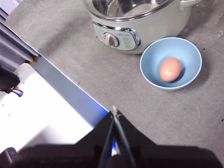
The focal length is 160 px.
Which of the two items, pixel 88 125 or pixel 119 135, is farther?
pixel 88 125

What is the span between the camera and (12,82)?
0.501 metres

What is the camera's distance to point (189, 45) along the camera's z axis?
0.335 meters

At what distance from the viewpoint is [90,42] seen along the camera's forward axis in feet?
1.621

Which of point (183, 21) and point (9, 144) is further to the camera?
point (9, 144)

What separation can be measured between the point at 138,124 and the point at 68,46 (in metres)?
0.334

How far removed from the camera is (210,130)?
1.010 ft

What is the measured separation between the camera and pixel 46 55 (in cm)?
53.0

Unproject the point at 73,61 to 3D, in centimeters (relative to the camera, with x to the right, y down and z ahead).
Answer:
(-12.7, -6.8, 48.5)

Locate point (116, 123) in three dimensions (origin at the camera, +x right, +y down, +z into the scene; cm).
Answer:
(0.1, 2.8, 10.8)

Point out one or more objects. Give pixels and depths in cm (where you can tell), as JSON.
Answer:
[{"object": "brown egg", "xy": [170, 69], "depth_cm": 33.6}, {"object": "blue strip", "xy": [70, 95]}, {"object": "steamer", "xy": [147, 31], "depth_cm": 32.5}, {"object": "plate", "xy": [150, 59], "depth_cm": 37.4}]

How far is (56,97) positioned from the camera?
1.496ft

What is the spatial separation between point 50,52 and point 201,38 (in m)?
0.450

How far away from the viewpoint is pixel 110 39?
348 mm

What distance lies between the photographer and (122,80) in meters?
0.409

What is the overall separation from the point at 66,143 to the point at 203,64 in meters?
0.376

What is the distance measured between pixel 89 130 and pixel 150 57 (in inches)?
9.09

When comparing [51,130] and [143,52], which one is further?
[51,130]
